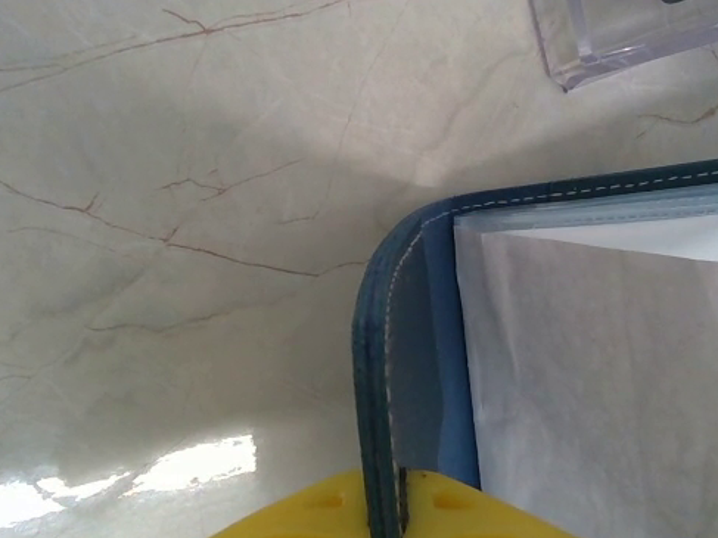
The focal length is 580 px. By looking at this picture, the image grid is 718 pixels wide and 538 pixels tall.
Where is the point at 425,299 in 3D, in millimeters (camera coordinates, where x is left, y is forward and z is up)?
(-13, 113, -6)

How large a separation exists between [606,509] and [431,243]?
2.32 inches

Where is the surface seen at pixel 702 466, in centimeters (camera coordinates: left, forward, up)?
(-5.5, 8.8, -3.1)

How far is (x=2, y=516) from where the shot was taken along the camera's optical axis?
4.39 inches

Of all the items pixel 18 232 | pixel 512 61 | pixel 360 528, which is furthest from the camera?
pixel 512 61

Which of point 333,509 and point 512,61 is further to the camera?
point 512,61

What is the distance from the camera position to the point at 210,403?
0.12m

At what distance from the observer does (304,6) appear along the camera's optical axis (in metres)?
0.11

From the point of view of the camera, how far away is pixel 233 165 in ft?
0.38

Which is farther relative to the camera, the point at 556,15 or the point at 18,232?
the point at 556,15

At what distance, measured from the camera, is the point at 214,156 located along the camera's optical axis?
0.371 feet

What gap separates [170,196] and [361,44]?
1.91 inches

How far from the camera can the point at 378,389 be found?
0.07 meters

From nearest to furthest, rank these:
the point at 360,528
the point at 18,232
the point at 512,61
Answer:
the point at 360,528 → the point at 18,232 → the point at 512,61

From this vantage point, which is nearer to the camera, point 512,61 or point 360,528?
point 360,528

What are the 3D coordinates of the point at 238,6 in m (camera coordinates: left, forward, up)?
(0.022, 0.110, 0.049)

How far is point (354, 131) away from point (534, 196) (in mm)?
40

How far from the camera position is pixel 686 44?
143 mm

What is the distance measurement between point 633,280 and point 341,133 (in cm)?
6.3

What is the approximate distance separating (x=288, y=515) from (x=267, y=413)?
5.2 centimetres

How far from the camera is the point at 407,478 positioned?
0.09 metres

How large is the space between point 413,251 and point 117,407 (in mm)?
66

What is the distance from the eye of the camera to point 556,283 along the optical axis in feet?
0.35
